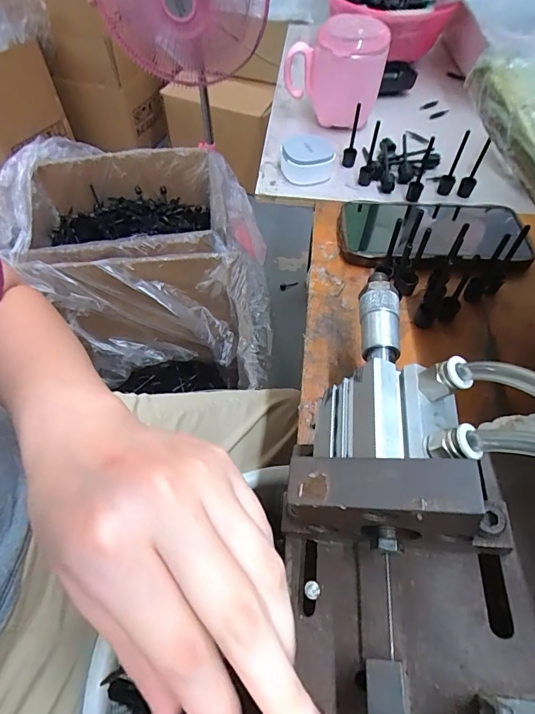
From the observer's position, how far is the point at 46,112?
1.503m

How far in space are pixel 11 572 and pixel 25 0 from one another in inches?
68.49

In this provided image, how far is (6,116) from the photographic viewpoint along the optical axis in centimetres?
153.6

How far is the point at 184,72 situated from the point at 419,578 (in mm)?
1031

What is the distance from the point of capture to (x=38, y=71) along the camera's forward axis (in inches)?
55.60

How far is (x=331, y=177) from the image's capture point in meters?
0.440

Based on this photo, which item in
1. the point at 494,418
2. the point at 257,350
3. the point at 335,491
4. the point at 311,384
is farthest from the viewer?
the point at 257,350

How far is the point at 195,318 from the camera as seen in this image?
0.801 m

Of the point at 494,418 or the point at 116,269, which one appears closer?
the point at 494,418

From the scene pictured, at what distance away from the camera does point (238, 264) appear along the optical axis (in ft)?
2.371

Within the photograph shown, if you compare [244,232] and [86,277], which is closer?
[86,277]

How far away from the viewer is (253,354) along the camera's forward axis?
24.37 inches

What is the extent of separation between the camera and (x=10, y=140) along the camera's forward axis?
1592 mm

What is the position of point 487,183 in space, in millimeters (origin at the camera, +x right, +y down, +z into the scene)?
(232, -183, 422)

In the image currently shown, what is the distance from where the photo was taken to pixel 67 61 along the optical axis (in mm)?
1524

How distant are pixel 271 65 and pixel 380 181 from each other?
29.49 inches

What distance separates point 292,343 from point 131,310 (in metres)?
0.512

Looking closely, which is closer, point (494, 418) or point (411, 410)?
point (411, 410)

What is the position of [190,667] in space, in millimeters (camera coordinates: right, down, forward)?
(-23, 92, 119)

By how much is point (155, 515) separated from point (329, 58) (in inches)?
18.83

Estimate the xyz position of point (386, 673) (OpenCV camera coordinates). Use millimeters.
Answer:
(45, 118, 150)

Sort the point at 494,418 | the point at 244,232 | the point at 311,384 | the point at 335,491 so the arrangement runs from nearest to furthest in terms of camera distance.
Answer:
the point at 335,491 < the point at 494,418 < the point at 311,384 < the point at 244,232

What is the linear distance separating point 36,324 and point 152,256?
0.508 metres
